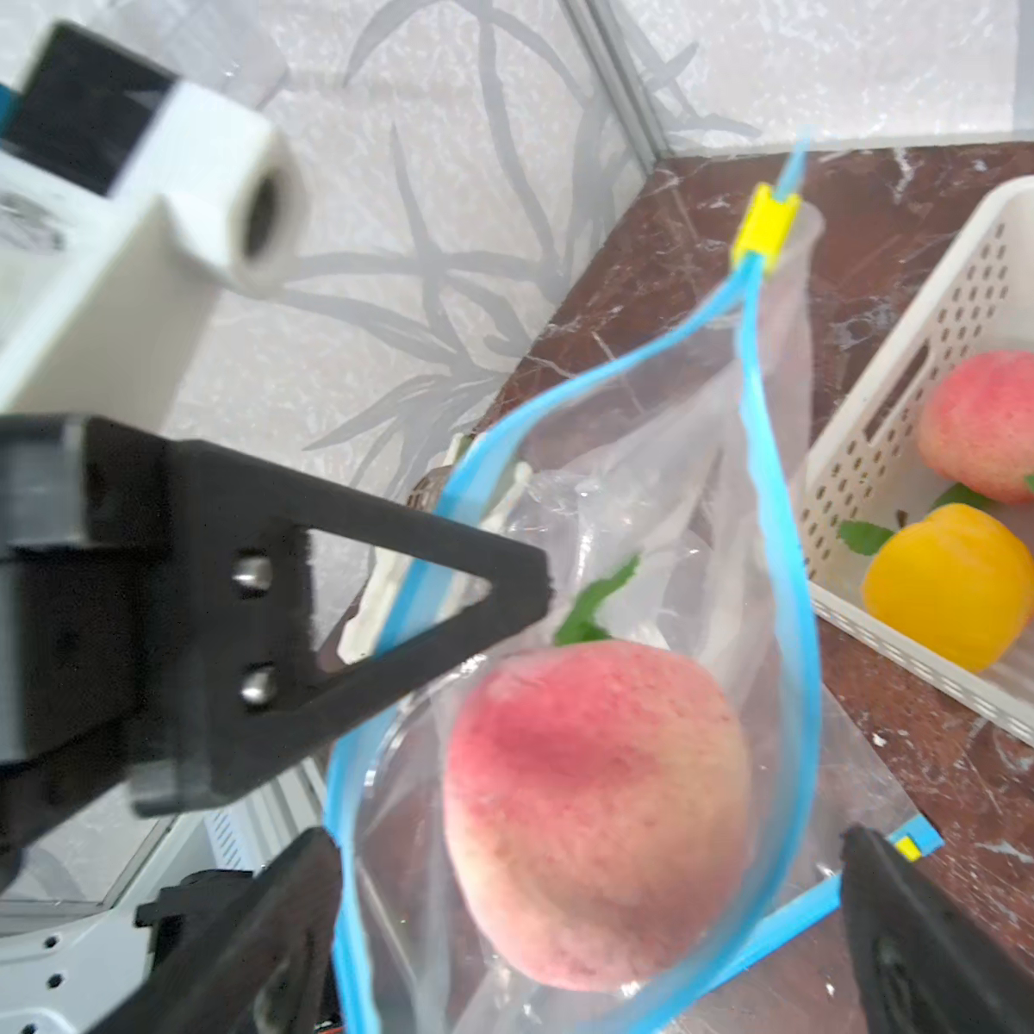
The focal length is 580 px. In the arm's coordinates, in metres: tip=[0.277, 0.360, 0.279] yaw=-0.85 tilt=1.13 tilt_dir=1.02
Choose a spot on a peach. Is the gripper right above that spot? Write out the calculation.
Peach: at (596, 804)
Spot straight below the gripper: (668, 869)
Error right in the picture ≈ -0.011 m
Error up in the picture ≈ 0.011 m
Picture right, in the arm's axes = (cos(yaw), sin(yaw)) = (cos(-0.85), sin(-0.85)) = (0.660, -0.751)
Picture up, in the arm's axes = (-sin(yaw), cos(yaw)) = (0.751, 0.660)
Move = error right × picture right + error up × picture up = -0.011 × (0.660, -0.751) + 0.011 × (0.751, 0.660) = (0.001, 0.016) m
Target = tip + move = (0.277, 0.360) + (0.001, 0.016) = (0.278, 0.376) m
Length of the move = √(0.001² + 0.016²) = 0.016 m
Lined up (within 0.02 m)? 0.016 < 0.02, so yes
